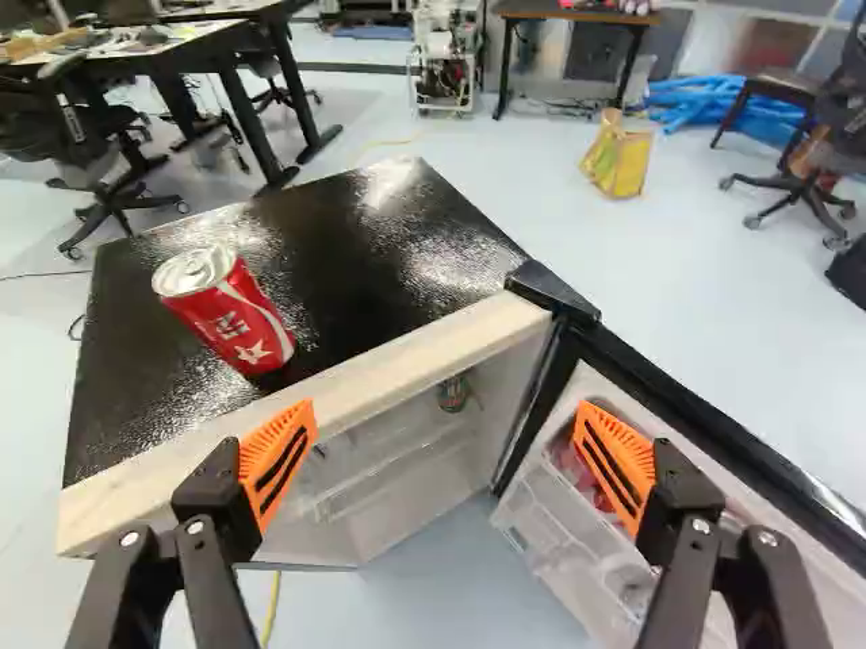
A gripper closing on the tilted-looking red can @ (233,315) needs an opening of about 6.1 cm.
